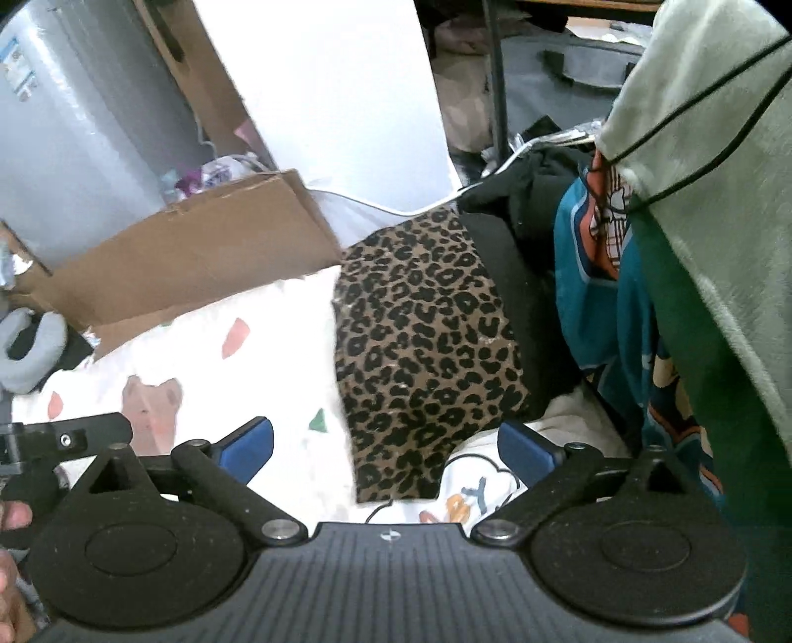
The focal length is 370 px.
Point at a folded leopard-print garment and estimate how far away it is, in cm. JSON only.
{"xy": [425, 341], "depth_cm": 40.0}
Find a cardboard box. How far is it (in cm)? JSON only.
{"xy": [198, 247], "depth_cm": 54.3}
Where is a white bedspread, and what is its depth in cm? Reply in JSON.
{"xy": [257, 375], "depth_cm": 50.9}
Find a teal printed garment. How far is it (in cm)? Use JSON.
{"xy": [604, 297], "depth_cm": 27.9}
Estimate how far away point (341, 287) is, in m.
0.459
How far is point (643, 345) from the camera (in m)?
0.230
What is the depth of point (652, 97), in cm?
13.6
